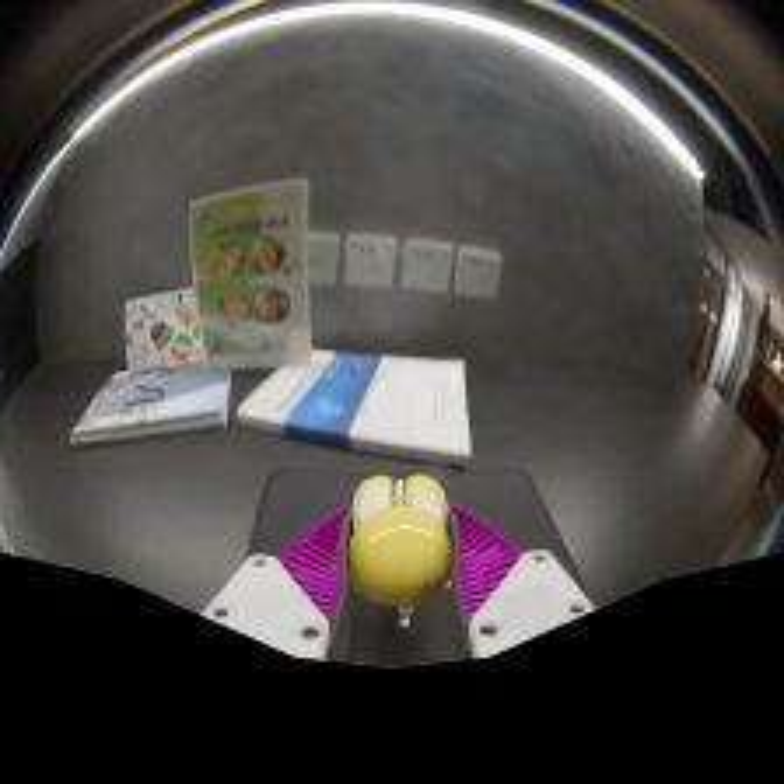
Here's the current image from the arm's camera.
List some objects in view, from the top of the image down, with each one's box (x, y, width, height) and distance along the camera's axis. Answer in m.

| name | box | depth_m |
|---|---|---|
| white wall socket | [308, 231, 32, 56] | 0.500 |
| white wall socket | [343, 234, 56, 53] | 0.514 |
| white wall socket | [402, 238, 53, 56] | 0.528 |
| white wall socket | [455, 245, 49, 56] | 0.542 |
| white patterned card | [126, 287, 80, 84] | 0.481 |
| white and blue book | [238, 350, 234, 116] | 0.409 |
| white and blue book | [70, 364, 161, 80] | 0.399 |
| black mouse pad | [248, 469, 333, 199] | 0.272 |

